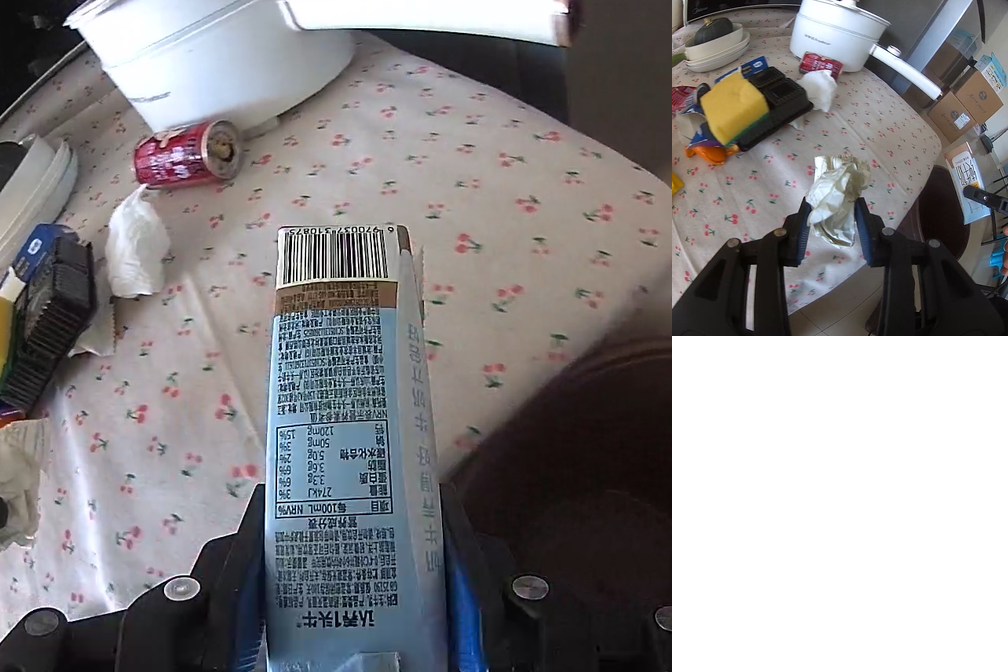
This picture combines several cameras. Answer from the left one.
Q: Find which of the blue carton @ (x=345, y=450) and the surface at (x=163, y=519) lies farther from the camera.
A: The surface at (x=163, y=519)
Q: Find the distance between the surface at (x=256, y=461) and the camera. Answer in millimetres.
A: Around 223 mm
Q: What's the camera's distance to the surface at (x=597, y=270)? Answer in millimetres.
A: Around 210 mm
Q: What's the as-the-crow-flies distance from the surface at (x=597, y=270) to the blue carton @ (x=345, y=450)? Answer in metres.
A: Around 0.177 m
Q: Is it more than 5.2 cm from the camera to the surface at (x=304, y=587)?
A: Yes
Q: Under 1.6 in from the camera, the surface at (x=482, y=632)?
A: No
